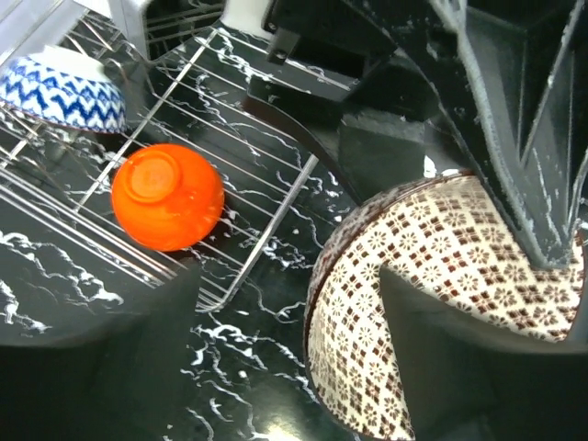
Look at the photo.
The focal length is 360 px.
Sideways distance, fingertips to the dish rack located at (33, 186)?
left 12.1 inches
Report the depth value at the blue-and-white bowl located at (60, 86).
12.6 inches
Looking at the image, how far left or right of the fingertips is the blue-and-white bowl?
left 8.4 inches
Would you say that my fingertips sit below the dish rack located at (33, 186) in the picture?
yes
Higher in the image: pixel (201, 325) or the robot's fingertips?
the robot's fingertips
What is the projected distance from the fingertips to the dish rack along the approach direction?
8.7 inches
